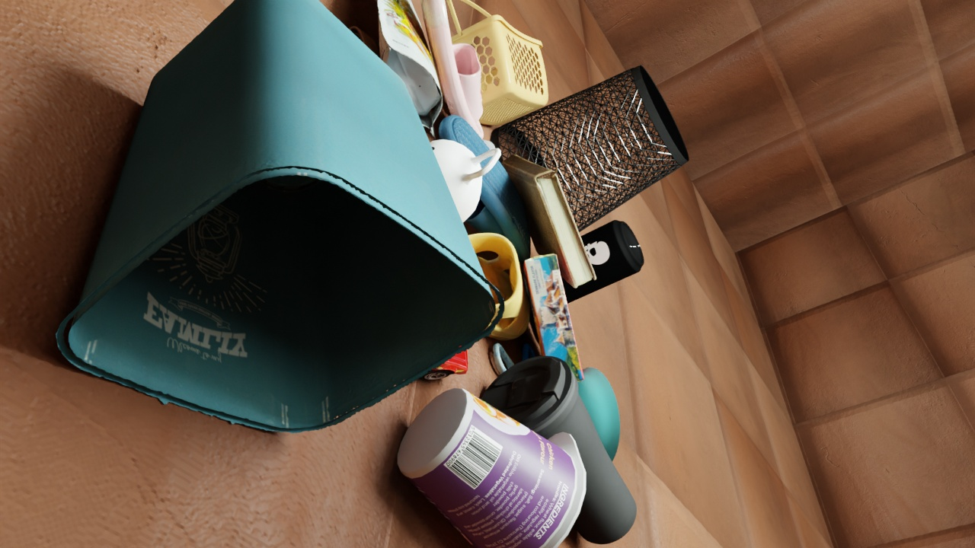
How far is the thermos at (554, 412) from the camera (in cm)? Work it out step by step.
Edge pixels: (513, 365), (628, 530)
True size across the view ≈ 21.3 cm
Size in pixels = √((628 - 513)² + (530 - 365)²) = 201 px
Focal length ≈ 700 px
Depth = focal length × true size / size in pixels = 700 × 21.3 / 201 = 74.2 cm
